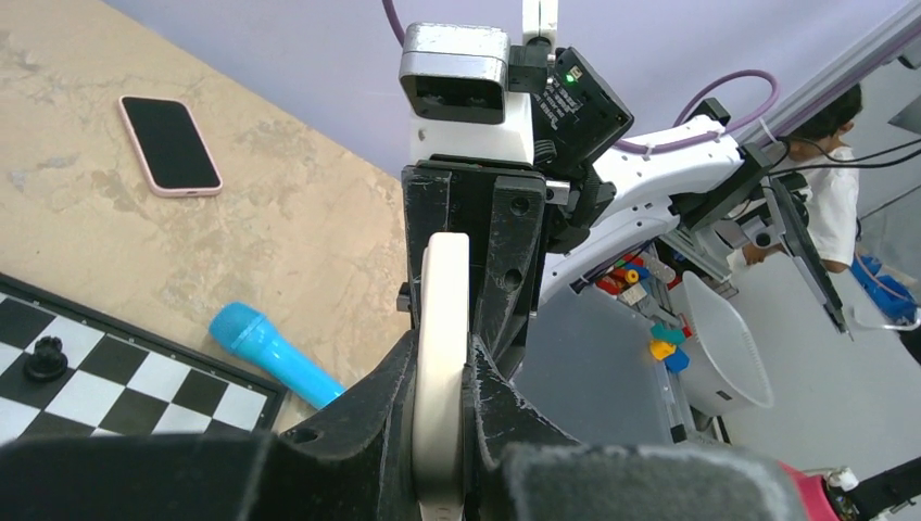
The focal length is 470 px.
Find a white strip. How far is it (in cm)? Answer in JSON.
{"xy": [445, 259], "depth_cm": 12.9}
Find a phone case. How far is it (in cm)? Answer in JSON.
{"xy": [209, 190], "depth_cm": 54.7}
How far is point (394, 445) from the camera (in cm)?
8.2
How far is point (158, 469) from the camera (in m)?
0.03
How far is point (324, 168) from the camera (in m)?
0.70
